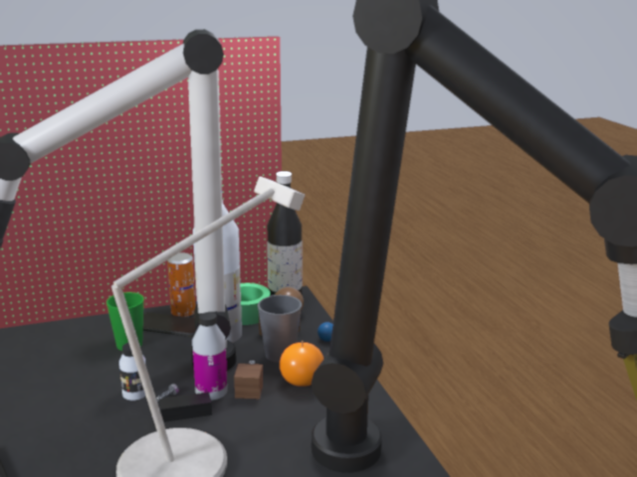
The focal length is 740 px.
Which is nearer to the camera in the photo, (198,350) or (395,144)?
(395,144)

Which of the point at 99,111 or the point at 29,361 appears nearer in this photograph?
the point at 99,111

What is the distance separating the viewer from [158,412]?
1.090 m

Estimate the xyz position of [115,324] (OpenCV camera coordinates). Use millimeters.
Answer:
(-395, 168, 1447)

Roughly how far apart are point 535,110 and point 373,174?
22.0cm

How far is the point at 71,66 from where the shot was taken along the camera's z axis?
5.411 ft

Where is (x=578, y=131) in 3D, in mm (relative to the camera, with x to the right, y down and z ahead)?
(302, -124, 861)

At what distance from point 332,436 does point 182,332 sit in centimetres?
49.7

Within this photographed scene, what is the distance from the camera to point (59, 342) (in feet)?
4.930

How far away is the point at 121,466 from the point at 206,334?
26.1cm

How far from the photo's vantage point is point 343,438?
114.1 cm

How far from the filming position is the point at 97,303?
1868 mm

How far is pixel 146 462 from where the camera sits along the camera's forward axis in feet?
3.713

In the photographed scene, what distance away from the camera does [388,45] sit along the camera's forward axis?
0.890 m

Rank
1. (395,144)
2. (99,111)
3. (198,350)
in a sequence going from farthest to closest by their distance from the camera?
(198,350), (99,111), (395,144)

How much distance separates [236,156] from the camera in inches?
72.76

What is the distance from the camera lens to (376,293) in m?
1.052

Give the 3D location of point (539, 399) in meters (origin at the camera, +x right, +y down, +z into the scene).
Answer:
(0.800, 0.584, 2.681)

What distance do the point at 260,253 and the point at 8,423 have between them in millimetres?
850

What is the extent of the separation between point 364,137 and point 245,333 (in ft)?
2.301

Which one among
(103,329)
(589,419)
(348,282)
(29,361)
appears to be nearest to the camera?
(348,282)

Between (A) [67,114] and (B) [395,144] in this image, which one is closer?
(B) [395,144]

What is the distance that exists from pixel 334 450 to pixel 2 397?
61.9 centimetres
